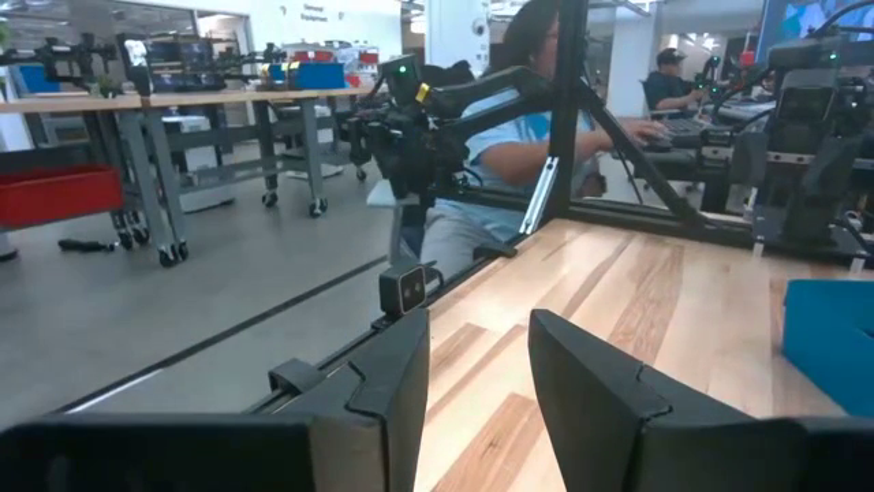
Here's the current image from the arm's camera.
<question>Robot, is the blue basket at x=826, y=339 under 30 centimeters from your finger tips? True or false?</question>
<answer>false</answer>
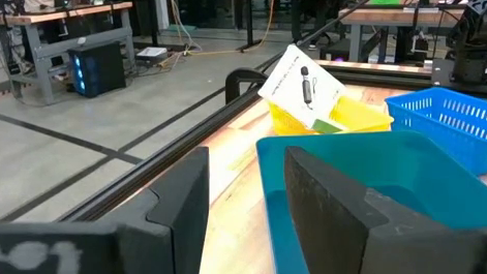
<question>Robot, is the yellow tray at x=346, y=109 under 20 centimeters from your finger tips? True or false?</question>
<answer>false</answer>
